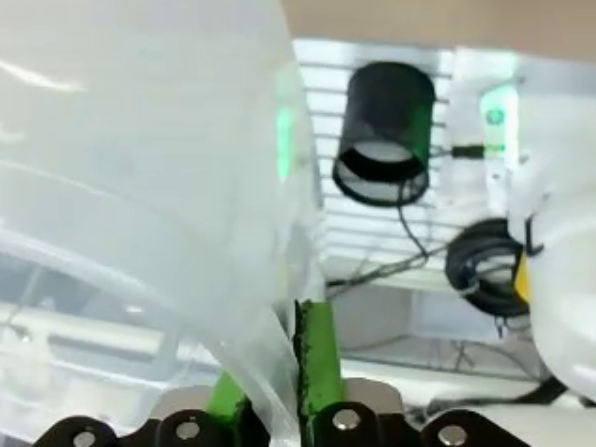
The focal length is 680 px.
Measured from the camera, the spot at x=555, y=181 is 0.461 metres away.
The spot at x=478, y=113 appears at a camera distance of 0.553 metres.
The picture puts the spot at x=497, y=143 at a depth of 0.547 metres.
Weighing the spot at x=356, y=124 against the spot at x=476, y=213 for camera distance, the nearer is the spot at x=356, y=124.
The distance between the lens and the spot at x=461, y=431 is 0.105 metres.
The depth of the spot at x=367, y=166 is 0.562 metres.
